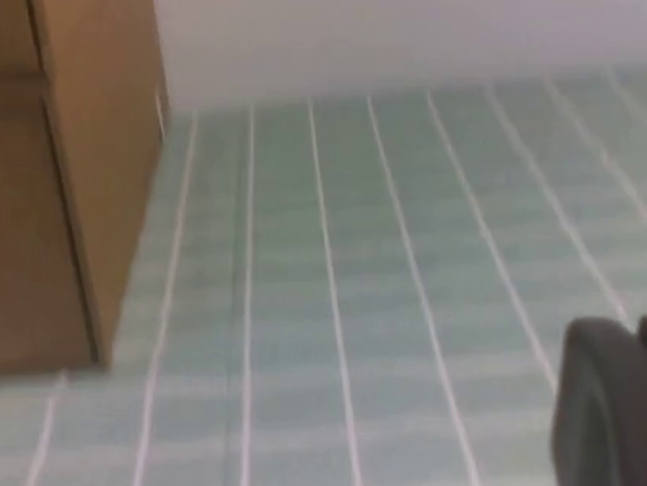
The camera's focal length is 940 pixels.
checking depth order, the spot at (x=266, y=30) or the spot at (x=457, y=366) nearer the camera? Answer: spot at (x=457, y=366)
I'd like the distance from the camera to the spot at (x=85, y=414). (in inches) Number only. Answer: 18
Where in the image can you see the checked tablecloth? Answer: (x=403, y=291)
